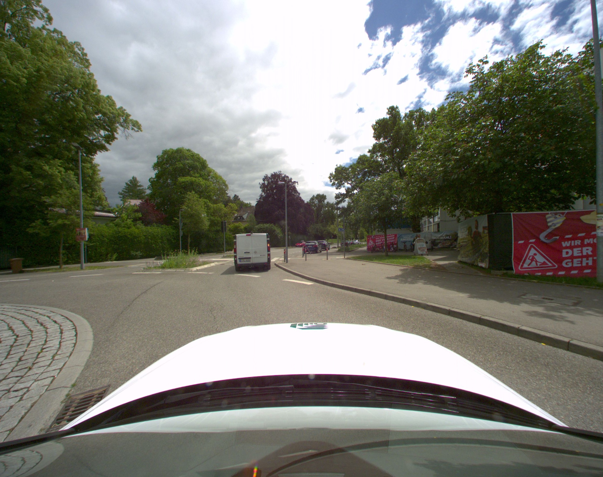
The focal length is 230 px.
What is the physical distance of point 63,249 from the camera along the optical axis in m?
19.0

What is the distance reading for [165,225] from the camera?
28374mm

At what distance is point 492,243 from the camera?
25.5 ft

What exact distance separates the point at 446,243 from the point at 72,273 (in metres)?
31.1

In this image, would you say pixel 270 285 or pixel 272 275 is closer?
pixel 270 285

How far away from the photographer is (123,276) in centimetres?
1132

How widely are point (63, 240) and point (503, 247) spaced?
25.6 m

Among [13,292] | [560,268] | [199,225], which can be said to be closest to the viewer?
[560,268]

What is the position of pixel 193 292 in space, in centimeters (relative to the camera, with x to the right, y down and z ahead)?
(-347, 168, 700)

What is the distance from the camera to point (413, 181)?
9.82 m

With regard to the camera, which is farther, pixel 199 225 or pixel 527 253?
pixel 199 225

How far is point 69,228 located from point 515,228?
26.0m

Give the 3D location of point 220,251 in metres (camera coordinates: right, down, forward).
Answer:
(-13.59, 2.26, 36.13)

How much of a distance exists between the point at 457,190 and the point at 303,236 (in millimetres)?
61510

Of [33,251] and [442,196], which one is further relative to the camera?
[33,251]

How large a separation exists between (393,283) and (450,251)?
18646 millimetres

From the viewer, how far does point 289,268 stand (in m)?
11.3

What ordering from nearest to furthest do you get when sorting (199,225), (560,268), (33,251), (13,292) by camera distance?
(560,268), (13,292), (33,251), (199,225)

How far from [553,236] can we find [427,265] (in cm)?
396

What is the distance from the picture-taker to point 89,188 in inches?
802

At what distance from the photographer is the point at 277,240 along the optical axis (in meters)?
54.9

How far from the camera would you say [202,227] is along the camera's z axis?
27309mm

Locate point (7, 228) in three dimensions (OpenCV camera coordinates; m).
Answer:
(-21.04, -0.60, 15.93)
